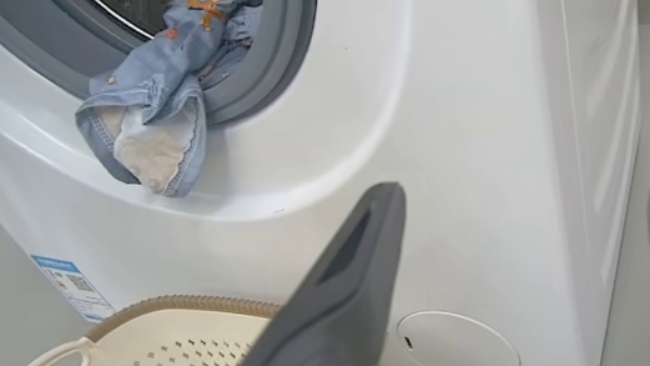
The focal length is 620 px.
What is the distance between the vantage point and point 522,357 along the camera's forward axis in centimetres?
46.4

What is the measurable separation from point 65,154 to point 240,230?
16.3cm

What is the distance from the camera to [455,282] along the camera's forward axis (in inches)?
17.15

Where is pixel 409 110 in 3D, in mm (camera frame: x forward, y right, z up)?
(346, 46, 40)

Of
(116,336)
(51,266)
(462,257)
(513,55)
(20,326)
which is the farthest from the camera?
(20,326)

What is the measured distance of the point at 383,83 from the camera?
354 millimetres

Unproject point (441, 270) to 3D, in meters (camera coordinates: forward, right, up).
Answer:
(0.433, 0.080, -0.061)

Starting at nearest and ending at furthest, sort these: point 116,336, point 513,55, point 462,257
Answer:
point 513,55
point 462,257
point 116,336

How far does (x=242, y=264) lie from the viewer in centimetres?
54.5

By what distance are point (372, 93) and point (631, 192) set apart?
1.348ft

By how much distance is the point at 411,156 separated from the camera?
1.210ft

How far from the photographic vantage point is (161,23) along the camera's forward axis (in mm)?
586

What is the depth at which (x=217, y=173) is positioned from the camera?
50.1 cm

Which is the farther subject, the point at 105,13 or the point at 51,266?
the point at 51,266

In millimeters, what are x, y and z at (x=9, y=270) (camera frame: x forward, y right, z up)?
(949, -395, -107)

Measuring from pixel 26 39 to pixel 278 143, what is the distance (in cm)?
20.2

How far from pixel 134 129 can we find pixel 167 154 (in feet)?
0.088

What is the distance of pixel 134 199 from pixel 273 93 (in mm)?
190

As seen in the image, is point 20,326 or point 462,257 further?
point 20,326

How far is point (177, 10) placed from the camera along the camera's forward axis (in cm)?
52.2

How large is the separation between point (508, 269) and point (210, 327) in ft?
0.926

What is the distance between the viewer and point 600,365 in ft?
1.692

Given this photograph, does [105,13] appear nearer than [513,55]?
No
